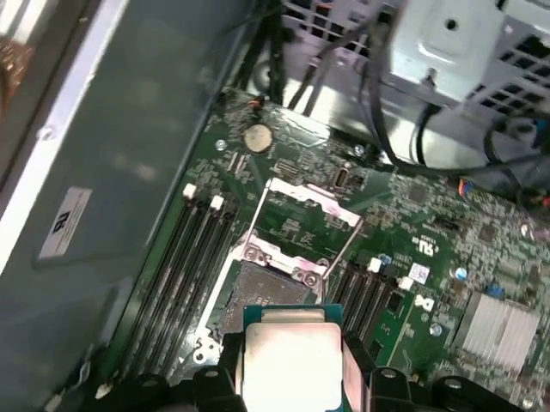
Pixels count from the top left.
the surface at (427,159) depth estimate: 10.3 inches
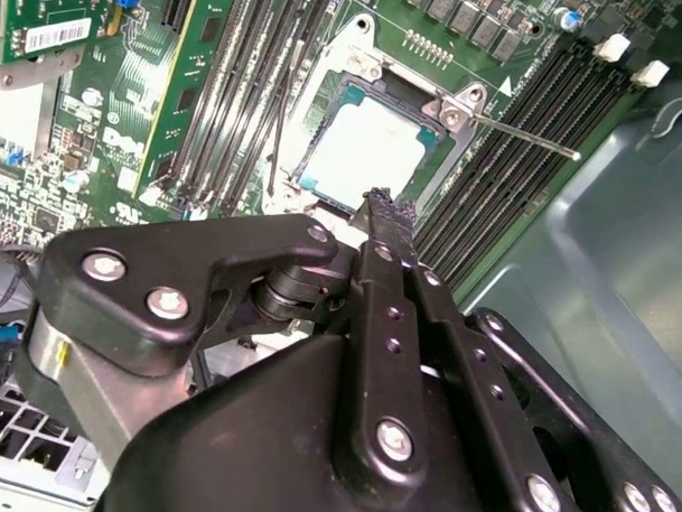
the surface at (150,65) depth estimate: 7.5 inches
